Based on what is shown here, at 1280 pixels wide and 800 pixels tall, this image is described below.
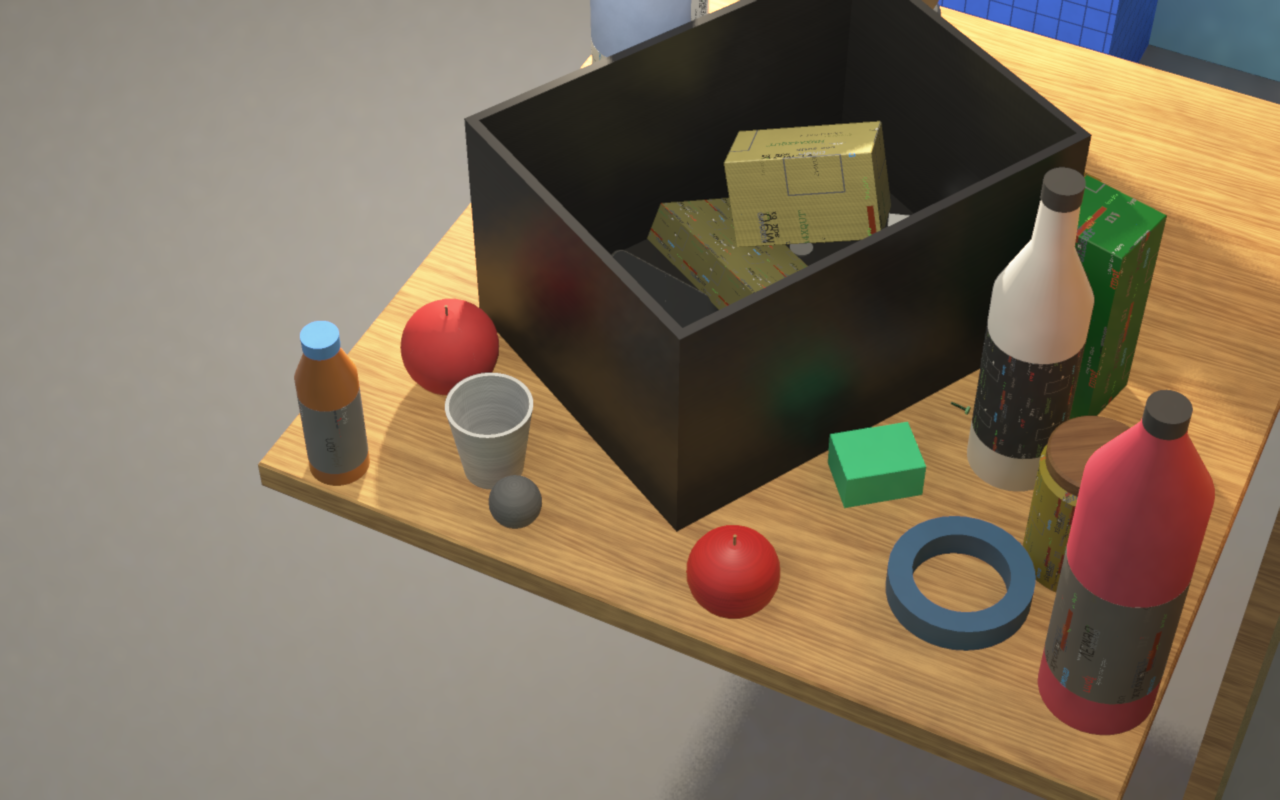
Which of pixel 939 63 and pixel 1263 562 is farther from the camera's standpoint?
pixel 939 63

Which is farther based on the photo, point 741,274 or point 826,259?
point 741,274

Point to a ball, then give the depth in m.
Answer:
[515, 502], 1.713 m

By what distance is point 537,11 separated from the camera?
3.32 m

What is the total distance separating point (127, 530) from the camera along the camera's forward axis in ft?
8.63

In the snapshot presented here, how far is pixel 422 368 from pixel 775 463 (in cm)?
30.1

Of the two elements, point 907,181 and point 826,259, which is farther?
point 907,181

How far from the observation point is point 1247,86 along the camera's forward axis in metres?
3.19

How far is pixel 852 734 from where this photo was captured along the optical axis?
2428mm

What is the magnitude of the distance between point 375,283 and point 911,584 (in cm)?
139.6

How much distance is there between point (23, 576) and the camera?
8.471 feet

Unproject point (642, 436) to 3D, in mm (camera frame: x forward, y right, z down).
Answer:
(1716, 2, 29)

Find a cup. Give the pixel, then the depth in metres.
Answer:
(490, 426), 1.787 metres

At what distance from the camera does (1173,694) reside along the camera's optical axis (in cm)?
246.4

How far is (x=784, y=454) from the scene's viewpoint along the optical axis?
1.76 meters

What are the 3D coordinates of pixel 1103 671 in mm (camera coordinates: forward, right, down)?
(1553, 330, 193)

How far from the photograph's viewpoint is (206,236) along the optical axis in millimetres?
2980

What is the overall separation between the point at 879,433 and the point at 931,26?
0.35 m

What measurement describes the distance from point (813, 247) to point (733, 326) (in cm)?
37.1
